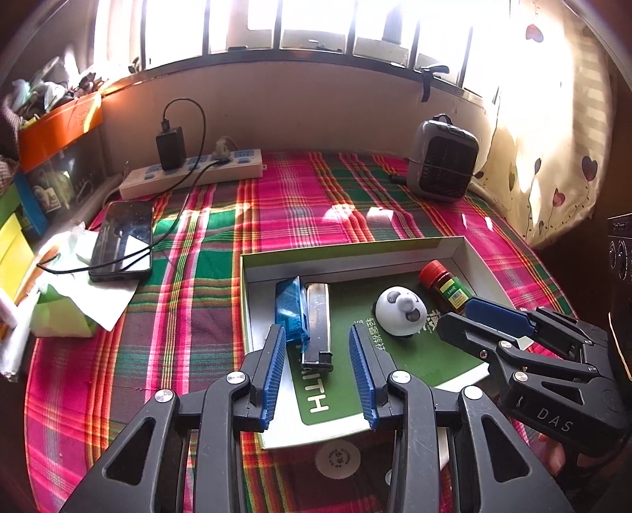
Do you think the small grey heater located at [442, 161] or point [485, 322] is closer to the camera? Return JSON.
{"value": "point [485, 322]"}

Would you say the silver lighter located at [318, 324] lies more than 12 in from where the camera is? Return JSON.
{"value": false}

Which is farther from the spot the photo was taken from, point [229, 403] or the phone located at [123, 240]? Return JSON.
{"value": "phone located at [123, 240]"}

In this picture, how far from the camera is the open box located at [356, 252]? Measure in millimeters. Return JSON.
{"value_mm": 220}

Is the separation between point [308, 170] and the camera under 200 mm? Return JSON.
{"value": false}

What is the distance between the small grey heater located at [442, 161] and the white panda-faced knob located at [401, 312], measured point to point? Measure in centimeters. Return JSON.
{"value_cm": 27.9}

